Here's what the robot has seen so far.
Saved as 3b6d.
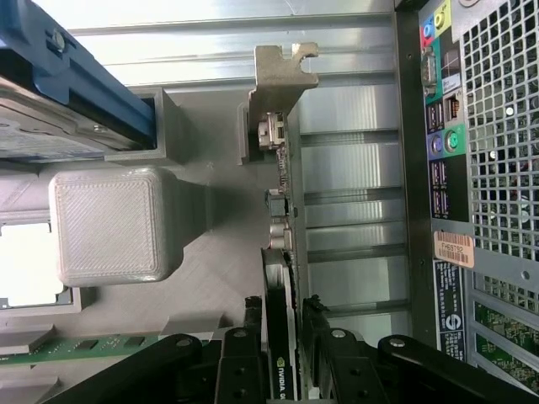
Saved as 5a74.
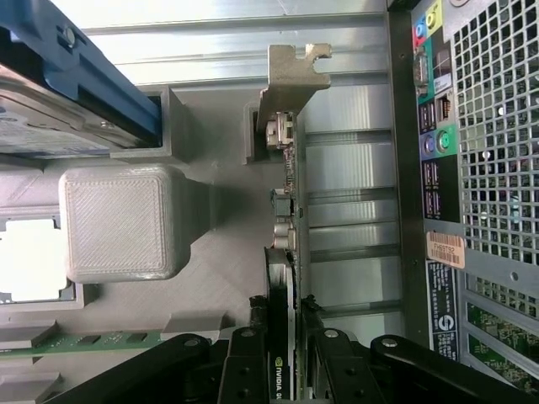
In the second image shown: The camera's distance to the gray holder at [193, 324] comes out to 0.209 m.
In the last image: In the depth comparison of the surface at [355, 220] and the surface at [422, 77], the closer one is the surface at [422, 77].
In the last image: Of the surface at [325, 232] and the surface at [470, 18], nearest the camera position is the surface at [470, 18].
